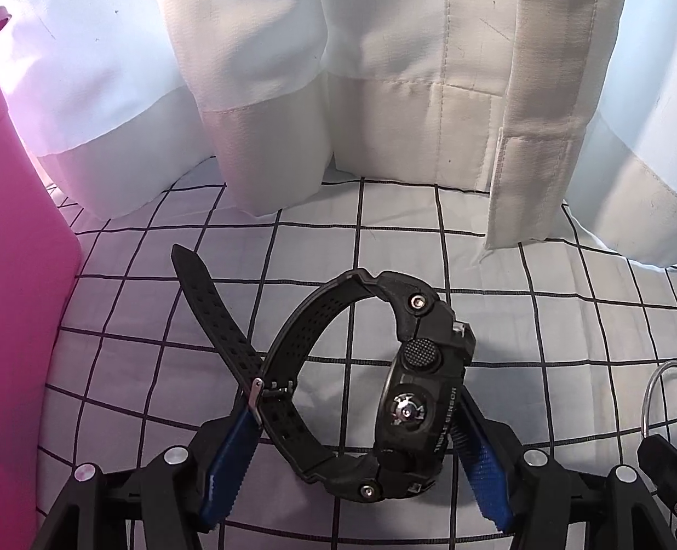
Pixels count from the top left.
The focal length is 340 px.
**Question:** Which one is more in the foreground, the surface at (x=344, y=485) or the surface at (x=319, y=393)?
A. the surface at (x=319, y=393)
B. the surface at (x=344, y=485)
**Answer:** B.

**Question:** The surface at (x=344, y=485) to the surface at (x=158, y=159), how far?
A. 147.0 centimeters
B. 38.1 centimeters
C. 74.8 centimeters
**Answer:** B.

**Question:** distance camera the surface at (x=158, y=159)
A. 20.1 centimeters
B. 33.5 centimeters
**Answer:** B.

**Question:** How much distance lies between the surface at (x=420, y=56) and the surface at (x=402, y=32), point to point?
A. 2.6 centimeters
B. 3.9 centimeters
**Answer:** A.

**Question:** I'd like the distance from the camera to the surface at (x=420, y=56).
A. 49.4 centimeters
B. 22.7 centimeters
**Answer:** B.

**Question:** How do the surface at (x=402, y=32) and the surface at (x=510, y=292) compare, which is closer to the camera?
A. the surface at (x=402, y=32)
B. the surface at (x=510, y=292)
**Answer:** A.

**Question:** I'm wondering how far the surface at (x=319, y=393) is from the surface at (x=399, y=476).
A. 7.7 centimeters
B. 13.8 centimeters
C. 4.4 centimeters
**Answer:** B.

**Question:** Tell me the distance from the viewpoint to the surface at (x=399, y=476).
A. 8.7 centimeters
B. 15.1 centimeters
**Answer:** A.

